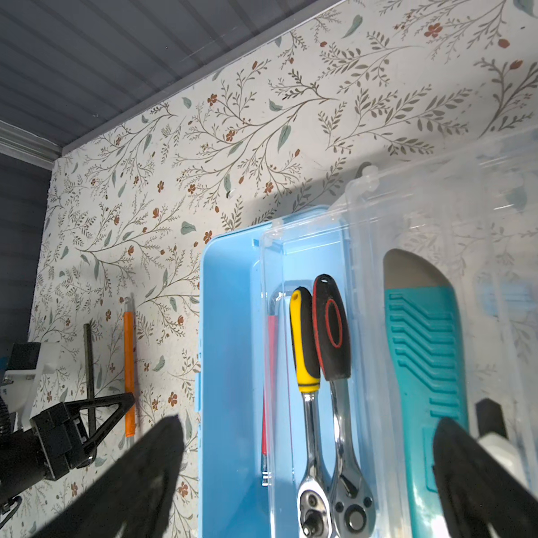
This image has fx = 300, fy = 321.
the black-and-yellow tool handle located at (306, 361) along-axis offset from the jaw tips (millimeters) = 92
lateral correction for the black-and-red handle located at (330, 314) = right
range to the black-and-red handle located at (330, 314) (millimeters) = 200
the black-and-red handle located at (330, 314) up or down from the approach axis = down
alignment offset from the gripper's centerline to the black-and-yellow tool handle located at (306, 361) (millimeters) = right by 1 and down by 60
